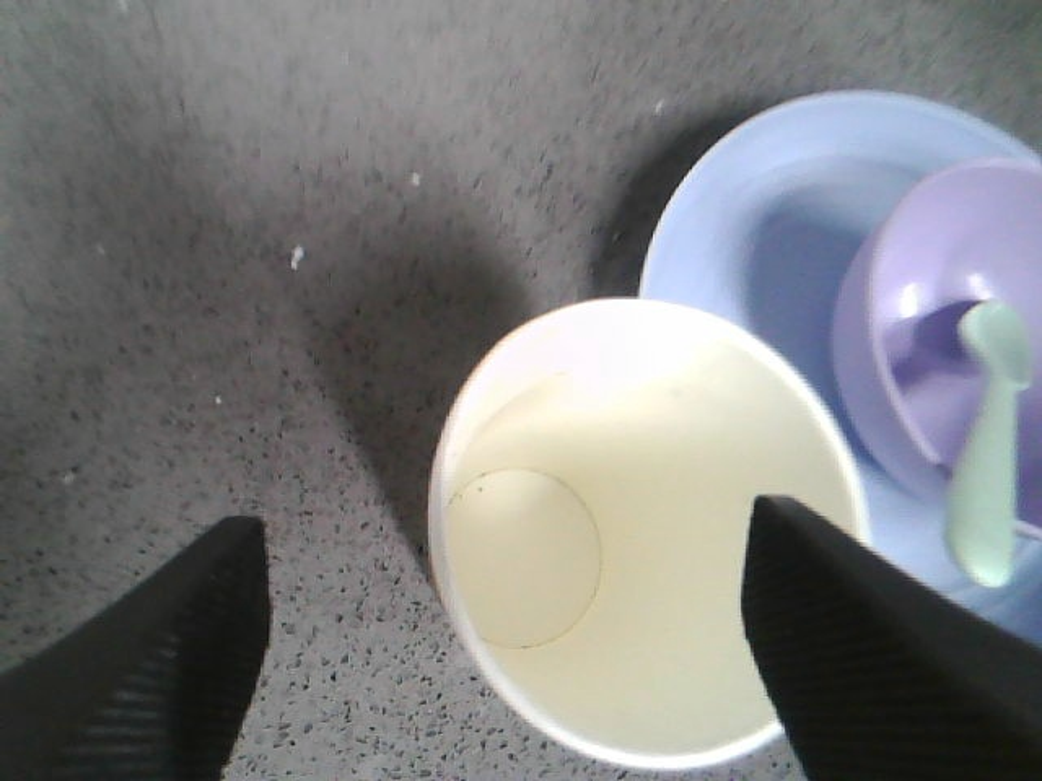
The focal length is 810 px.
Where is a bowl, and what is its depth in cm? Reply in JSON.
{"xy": [616, 435], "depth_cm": 21.7}
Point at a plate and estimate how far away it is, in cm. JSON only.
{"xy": [761, 231], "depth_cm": 31.4}
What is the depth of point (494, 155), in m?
0.315
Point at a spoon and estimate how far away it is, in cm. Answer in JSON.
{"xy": [993, 334], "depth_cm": 31.5}
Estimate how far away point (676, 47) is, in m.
0.347
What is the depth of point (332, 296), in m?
0.287
